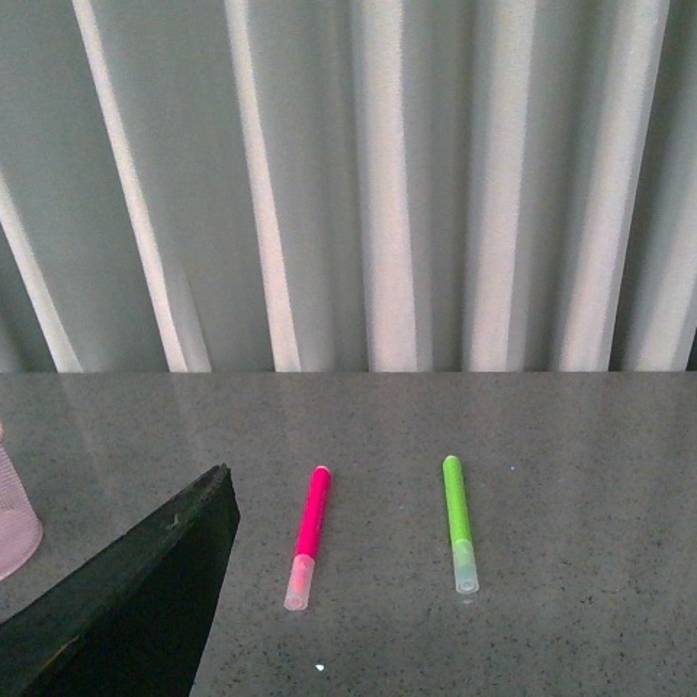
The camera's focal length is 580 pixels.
<question>Where does the pink pen located at <305, 533> lie vertically with respect to the gripper's line of approach, according to the wrist camera? (in centimeters)</question>
<answer>Down by 26.6 centimeters.</answer>
<question>gripper pushed 30 centimeters where it points... still short of the pink pen located at <305, 533>? (yes/no)</question>
<answer>No.</answer>
<question>Left or right: where is the pink pen located at <305, 533> relative to the jaws?</question>
<answer>Left.</answer>
